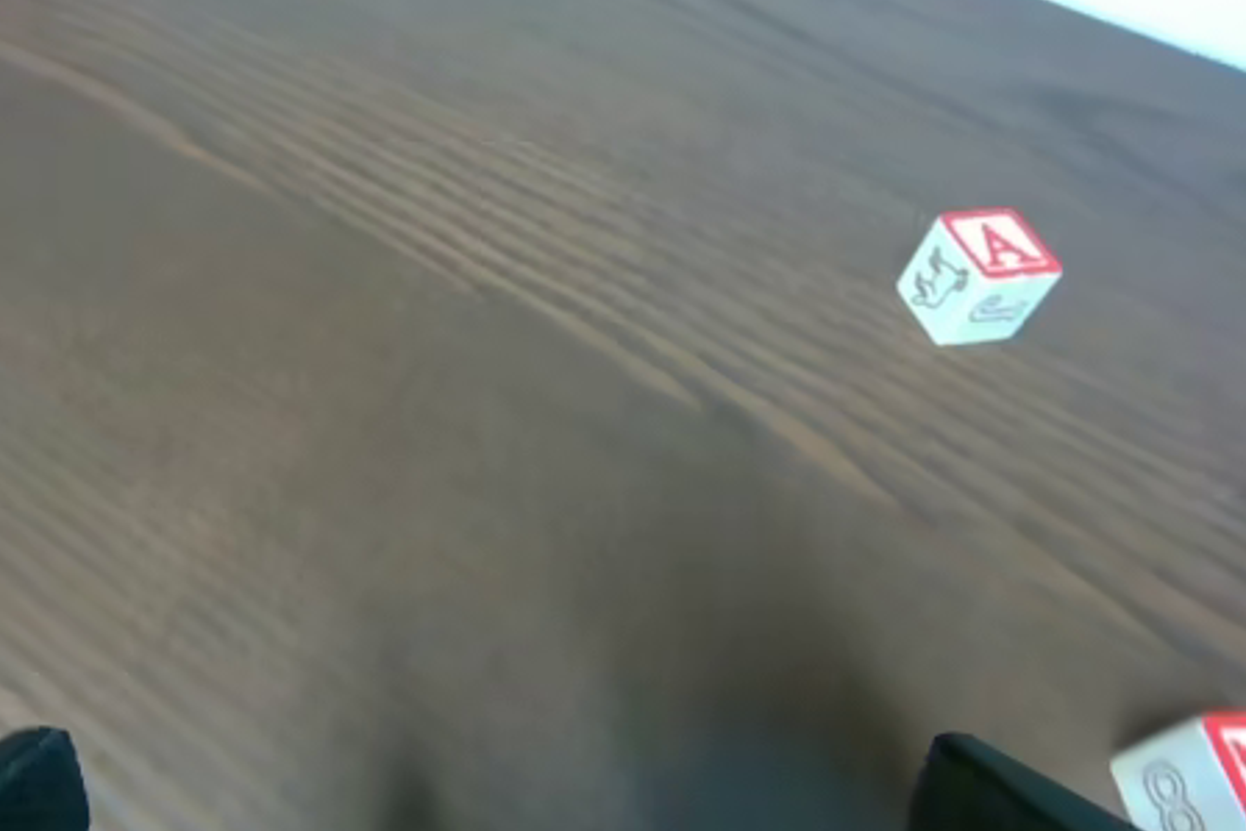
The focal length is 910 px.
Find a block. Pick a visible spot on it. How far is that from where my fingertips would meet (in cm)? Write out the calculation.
Where the fingertips would meet: pixel (482, 782), depth ~ 9.5 cm
Block: pixel (980, 276), depth ~ 27.2 cm
Forward = object depth - fingertip depth = 27.2 - 9.5 = 17.7 cm
Right of the fingertips ~ 14.9 cm
Down from the fingertips ~ -9.0 cm
Distance = sqrt(forward**2 + right**2 + down**2) = sqrt(17.7**2 + 14.9**2 + (-9.0)**2) = 24.8 cm
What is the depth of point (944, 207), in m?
0.336
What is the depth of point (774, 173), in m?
0.336
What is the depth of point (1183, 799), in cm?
19.6
